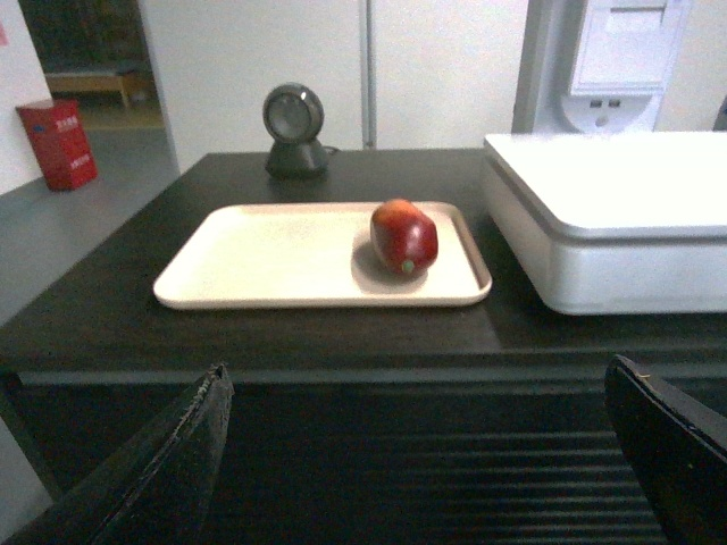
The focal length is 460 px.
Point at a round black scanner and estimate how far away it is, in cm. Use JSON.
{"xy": [297, 127], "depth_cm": 69.5}
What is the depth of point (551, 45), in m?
0.58
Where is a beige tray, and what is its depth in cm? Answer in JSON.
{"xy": [262, 256], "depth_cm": 47.8}
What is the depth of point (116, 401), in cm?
36.2
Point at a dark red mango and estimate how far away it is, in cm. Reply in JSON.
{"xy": [403, 236], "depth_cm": 40.2}
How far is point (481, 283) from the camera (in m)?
0.42
